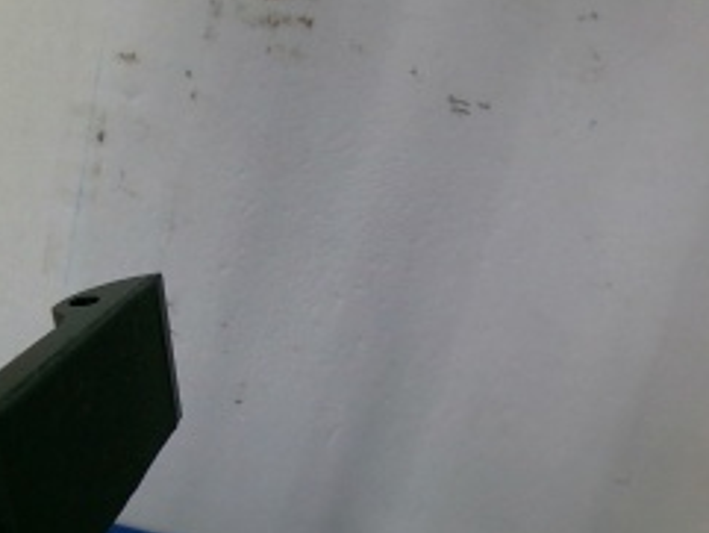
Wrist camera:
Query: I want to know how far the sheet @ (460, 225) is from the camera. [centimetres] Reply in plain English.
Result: The distance between the lens and the sheet @ (460, 225) is 24.7 centimetres.
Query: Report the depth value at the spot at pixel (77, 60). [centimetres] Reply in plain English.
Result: From the viewpoint of this photo, the spot at pixel (77, 60) is 25.5 centimetres away.
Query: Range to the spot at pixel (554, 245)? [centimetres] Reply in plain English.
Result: The camera sees the spot at pixel (554, 245) at a depth of 24.4 centimetres.
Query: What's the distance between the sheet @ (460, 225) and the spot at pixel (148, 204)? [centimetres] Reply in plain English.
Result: The actual distance between the sheet @ (460, 225) and the spot at pixel (148, 204) is close to 12.1 centimetres.
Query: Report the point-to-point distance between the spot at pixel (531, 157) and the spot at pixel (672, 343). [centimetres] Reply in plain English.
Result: The distance separating the spot at pixel (531, 157) and the spot at pixel (672, 343) is roughly 9.3 centimetres.
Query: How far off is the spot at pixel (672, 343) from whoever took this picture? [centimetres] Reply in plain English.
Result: The scene depth at the spot at pixel (672, 343) is 24.2 centimetres.
